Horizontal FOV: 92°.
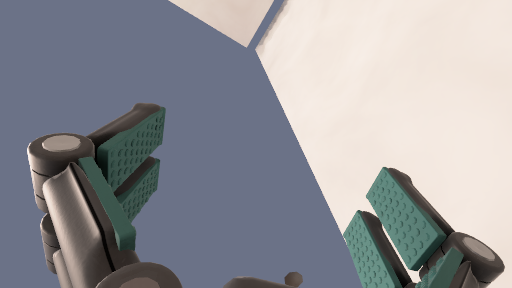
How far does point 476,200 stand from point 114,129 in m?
0.633

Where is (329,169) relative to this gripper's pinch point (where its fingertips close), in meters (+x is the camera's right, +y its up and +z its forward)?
(0.249, -0.069, 0.717)

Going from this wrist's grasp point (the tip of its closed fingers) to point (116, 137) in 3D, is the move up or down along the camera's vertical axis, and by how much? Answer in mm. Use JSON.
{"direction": "up", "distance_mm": 21}

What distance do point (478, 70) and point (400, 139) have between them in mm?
220

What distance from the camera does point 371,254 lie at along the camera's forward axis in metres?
0.118

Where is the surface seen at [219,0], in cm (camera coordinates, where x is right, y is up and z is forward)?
(-25.6, 100.7, 173.8)

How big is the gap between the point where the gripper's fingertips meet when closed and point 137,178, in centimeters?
6.3

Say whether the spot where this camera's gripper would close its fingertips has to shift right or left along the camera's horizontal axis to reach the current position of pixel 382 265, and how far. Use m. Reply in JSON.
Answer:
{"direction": "right", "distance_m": 0.052}

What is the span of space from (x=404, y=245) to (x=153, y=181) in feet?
0.396

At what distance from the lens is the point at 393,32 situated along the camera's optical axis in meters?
0.827

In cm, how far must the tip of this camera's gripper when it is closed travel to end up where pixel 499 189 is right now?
55.9

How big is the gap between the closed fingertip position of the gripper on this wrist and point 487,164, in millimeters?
575

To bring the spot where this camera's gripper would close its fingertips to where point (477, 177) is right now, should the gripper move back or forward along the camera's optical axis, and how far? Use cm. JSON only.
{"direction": "forward", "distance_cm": 36.0}

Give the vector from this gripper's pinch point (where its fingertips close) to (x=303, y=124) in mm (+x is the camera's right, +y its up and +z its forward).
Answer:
(204, 104, 949)

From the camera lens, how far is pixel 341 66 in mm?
1002

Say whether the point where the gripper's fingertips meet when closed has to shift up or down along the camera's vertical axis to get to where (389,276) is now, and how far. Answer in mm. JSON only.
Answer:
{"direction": "down", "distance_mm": 38}

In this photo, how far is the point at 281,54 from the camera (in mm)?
1575

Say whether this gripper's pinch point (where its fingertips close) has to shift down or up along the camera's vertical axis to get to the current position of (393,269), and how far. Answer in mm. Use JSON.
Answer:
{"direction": "down", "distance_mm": 37}

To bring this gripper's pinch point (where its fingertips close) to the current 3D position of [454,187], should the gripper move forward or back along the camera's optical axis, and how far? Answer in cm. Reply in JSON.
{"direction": "forward", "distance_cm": 38.8}

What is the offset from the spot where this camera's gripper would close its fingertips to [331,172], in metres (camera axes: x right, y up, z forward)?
(0.251, -0.078, 0.704)
